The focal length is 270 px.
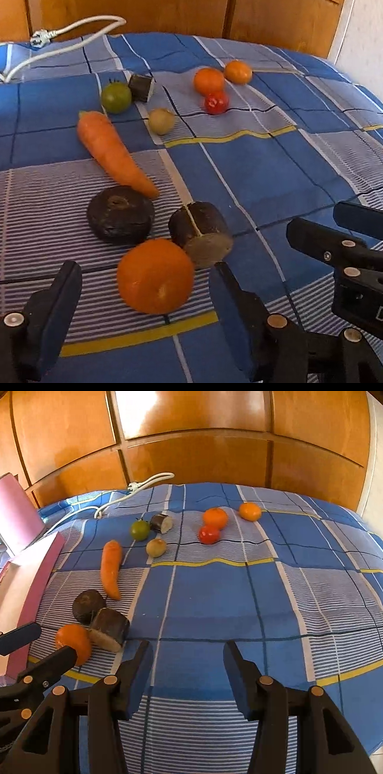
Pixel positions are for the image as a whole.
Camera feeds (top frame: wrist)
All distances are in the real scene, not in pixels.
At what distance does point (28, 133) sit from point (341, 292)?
0.889ft

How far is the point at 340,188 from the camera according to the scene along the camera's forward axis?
0.243m

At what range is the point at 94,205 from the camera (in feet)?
0.531

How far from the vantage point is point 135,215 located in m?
0.162

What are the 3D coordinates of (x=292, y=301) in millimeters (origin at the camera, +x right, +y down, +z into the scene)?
(67, 69, 158)

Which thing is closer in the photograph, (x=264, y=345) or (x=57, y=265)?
(x=264, y=345)

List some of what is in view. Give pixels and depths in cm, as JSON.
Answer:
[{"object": "blue checked cloth", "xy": [302, 161], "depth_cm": 26.6}, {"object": "large round orange", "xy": [156, 276], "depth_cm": 12.4}]

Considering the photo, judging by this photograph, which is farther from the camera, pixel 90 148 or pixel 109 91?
pixel 109 91

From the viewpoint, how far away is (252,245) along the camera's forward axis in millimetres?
183

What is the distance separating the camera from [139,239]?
163mm

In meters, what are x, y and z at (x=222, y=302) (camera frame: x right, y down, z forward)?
(0.012, 0.040, 0.094)

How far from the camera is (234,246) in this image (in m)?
0.181

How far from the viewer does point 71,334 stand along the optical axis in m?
0.121

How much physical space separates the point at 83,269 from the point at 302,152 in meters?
0.241

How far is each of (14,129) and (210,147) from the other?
0.195m

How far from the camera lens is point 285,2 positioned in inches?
19.80

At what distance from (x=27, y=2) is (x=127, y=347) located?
19.82 inches

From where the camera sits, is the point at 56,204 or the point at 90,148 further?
the point at 90,148
